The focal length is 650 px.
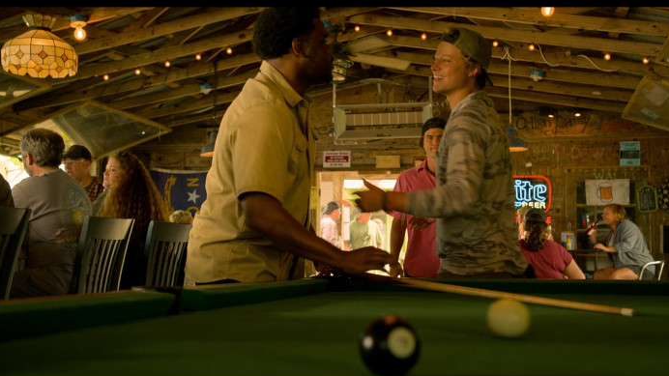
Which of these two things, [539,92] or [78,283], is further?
[539,92]

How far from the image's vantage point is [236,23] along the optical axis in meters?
8.08

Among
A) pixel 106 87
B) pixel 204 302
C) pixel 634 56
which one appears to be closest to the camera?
pixel 204 302

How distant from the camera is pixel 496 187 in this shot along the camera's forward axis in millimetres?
2478

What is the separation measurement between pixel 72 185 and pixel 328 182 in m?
11.0

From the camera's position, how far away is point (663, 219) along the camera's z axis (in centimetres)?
1016

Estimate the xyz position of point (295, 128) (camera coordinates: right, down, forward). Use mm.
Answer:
(-141, -216, 2349)

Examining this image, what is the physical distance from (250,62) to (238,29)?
1160 millimetres

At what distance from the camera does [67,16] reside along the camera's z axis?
5.64 m

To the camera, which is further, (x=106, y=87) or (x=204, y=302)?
(x=106, y=87)

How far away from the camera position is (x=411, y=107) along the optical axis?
30.6 feet

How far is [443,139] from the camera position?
8.32ft

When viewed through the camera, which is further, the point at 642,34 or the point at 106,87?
the point at 106,87

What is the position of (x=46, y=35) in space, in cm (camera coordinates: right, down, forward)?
(-217, -115, 494)

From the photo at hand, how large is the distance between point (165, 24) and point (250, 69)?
3.38 metres

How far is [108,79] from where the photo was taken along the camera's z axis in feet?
29.2

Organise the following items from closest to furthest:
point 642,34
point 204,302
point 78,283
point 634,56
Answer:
point 204,302, point 78,283, point 642,34, point 634,56

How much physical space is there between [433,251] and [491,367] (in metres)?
3.02

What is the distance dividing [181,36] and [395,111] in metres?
3.18

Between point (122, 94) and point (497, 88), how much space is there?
5938 mm

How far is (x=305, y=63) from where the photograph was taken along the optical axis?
2.46m

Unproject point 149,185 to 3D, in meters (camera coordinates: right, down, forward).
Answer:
(-1.26, -0.02, 4.45)

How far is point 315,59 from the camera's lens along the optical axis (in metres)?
2.47
